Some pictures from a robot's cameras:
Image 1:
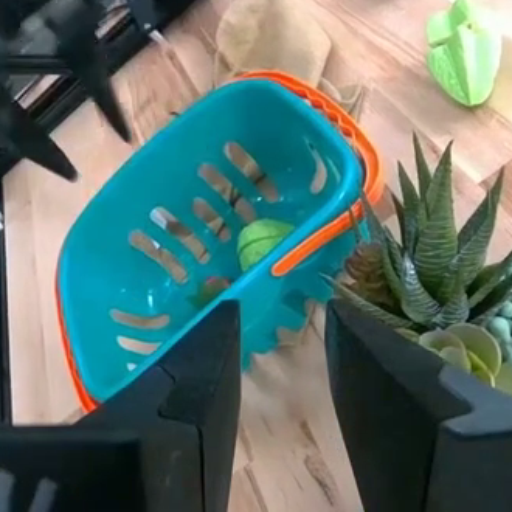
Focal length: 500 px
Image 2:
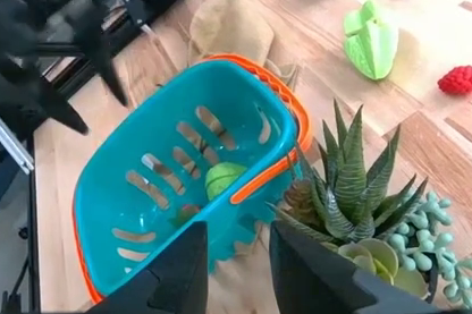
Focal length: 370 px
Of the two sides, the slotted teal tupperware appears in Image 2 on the left.
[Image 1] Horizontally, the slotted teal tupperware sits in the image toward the left.
